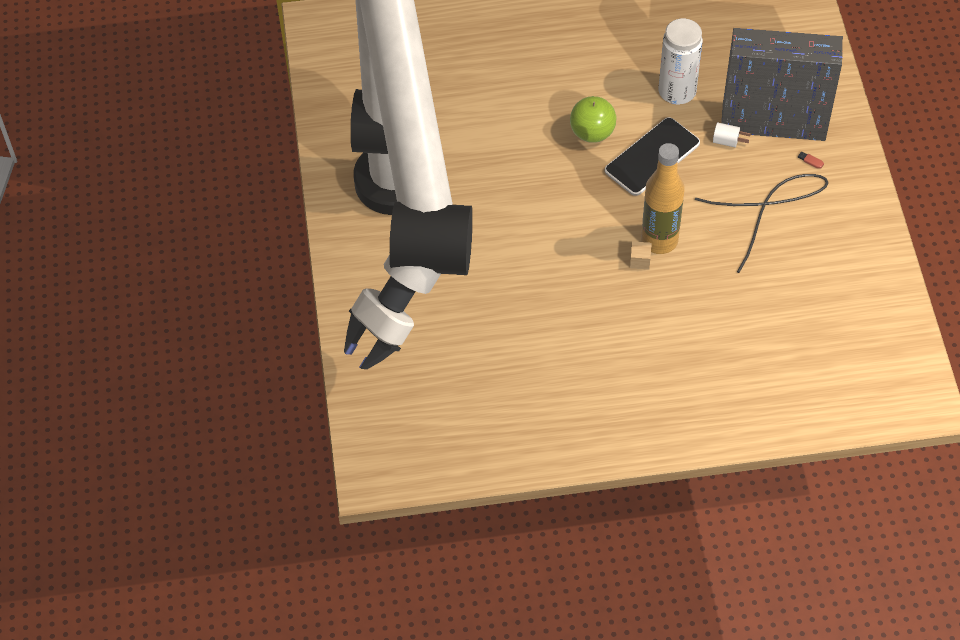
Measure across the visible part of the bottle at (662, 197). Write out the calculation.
Actual size ≈ 5.7 cm
Edges: (645, 196), (682, 200)
Size in the image = √((682 - 645)² + (200 - 196)²) = 37 px
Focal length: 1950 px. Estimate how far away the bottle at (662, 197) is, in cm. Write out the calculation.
Distance = focal length × actual size / size in the image = 1950 × 5.7 / 37 = 300.4 cm
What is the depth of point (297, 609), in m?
3.709
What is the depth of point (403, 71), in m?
2.752
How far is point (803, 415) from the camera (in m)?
2.945
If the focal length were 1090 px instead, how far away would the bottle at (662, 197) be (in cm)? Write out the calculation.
Distance = focal length × actual size / size in the image = 1090 × 5.7 / 37 = 167.9 cm
